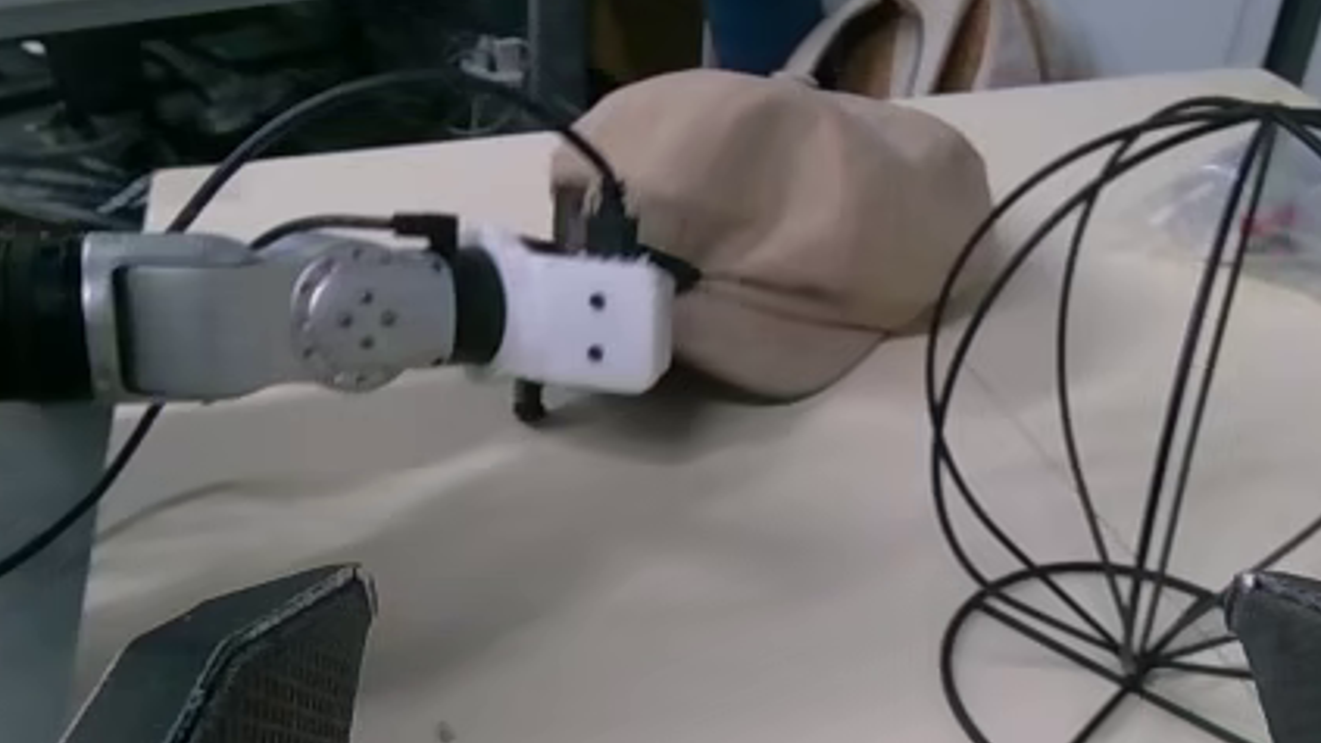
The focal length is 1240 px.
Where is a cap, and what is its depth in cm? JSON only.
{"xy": [822, 207], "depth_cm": 55.7}
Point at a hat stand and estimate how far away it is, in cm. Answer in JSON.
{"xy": [1144, 644], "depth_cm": 41.2}
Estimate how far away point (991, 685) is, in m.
0.406
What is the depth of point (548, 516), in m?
0.479
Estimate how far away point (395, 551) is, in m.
0.461
